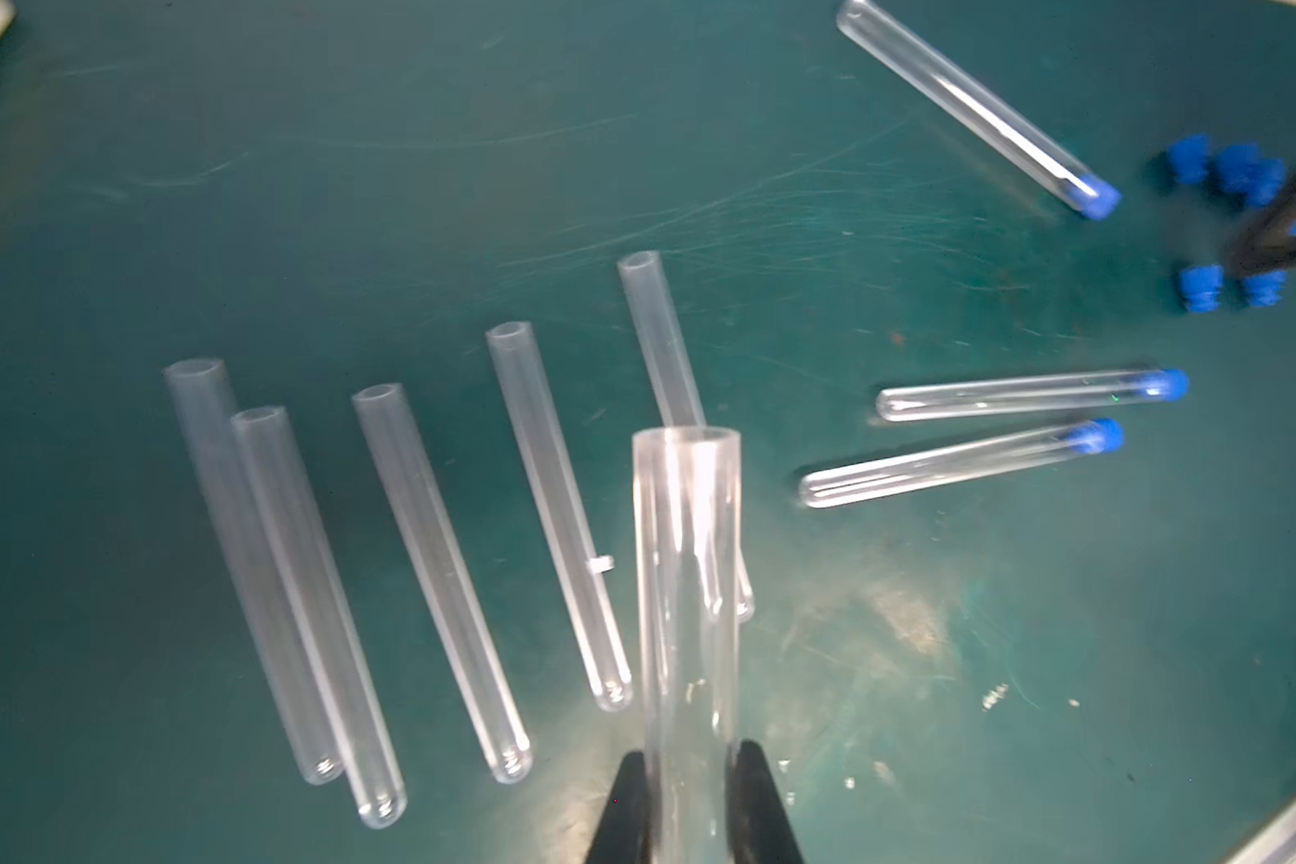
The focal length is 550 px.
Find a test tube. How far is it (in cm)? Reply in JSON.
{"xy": [891, 43], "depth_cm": 26.7}
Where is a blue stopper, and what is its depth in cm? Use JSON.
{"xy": [1095, 437], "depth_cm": 27.0}
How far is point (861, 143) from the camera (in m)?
0.262
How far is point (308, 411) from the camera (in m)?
0.210
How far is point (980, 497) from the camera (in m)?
0.259
